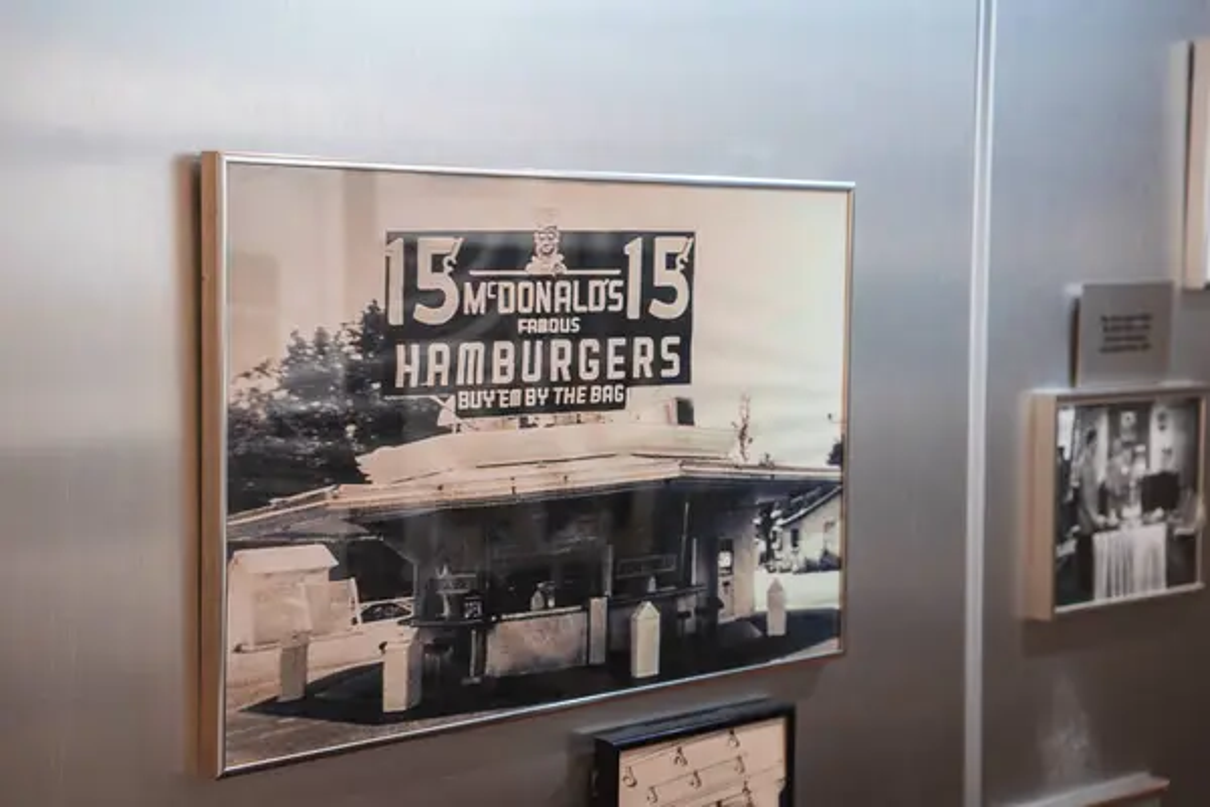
The z-distance from the camera to the framed photograph at pixel (507, 444) is 2.49 m.
The smaller framed photograph at pixel (1114, 497) appears at a camera distance of 3.07 m.
The camera depth at point (87, 233) is 2.24 m.
